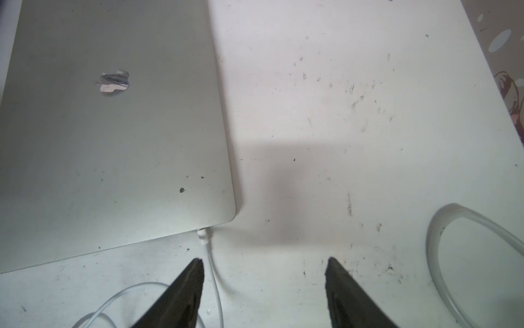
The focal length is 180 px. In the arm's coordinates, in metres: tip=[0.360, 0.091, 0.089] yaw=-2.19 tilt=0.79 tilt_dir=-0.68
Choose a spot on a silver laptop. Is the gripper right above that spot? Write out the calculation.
Silver laptop: at (113, 142)
Spot straight below the gripper: (257, 250)
Error right in the picture ≈ -0.142 m
Error up in the picture ≈ 0.089 m
Picture right, in the arm's axes = (cos(yaw), sin(yaw)) = (cos(-2.19), sin(-2.19)) = (-0.580, -0.814)
Picture up, in the arm's axes = (-sin(yaw), cos(yaw)) = (0.814, -0.580)
Move = error right · picture right + error up · picture up = -0.142 · (-0.580, -0.814) + 0.089 · (0.814, -0.580) = (0.155, 0.064) m
Goal = tip + move = (0.360, 0.091) + (0.155, 0.064) = (0.515, 0.155) m
Length of the move = √(0.155² + 0.064²) = 0.168 m
Lined up (within 0.02 m)? 0.168 ≥ 0.02, so no
